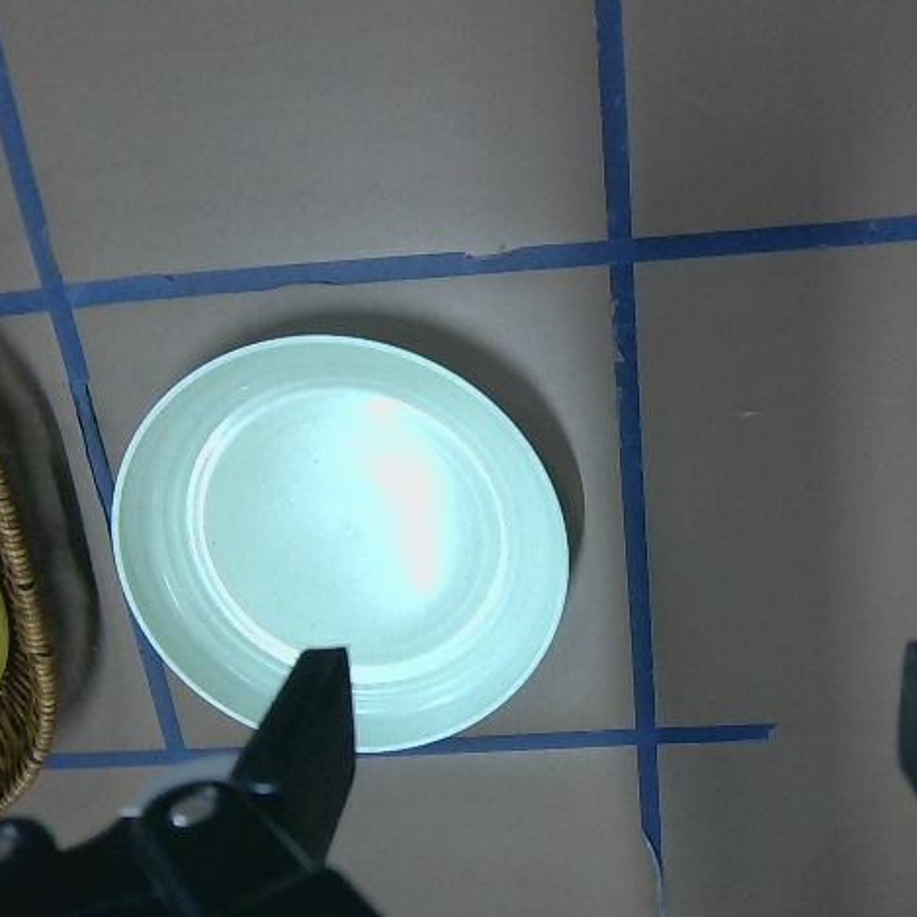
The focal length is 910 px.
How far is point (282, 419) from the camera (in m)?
0.391
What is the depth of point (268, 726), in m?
0.118
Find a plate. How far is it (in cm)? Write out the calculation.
Position in the image: (323, 491)
Edges: (117, 488), (564, 590)
Span in the image = sqrt((564 - 117)**2 + (590 - 488)**2) = 458 px
True span ~ 19.4 cm
Depth = focal length * true span / span in the image = 910 * 19.4 / 458 = 38.5 cm
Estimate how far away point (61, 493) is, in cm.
41.5
